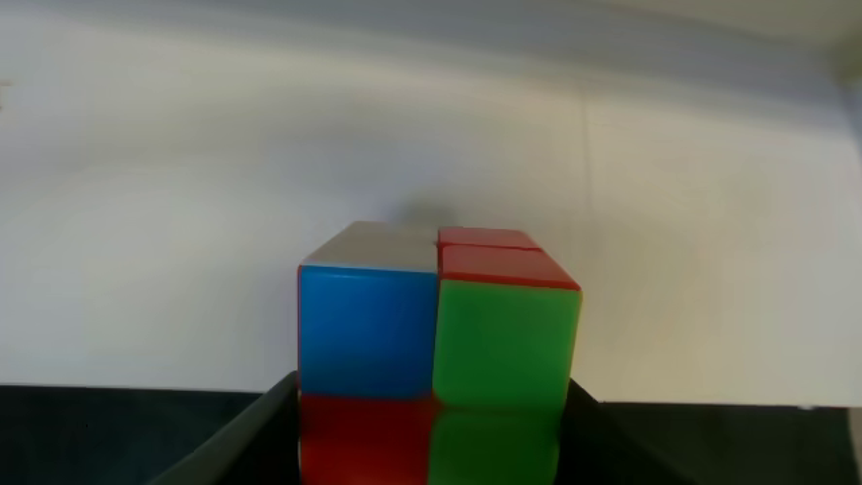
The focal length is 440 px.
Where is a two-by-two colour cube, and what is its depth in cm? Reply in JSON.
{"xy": [438, 309], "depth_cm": 7.6}
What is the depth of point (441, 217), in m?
0.183
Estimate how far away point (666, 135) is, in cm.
21.9
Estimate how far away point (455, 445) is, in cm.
8.0
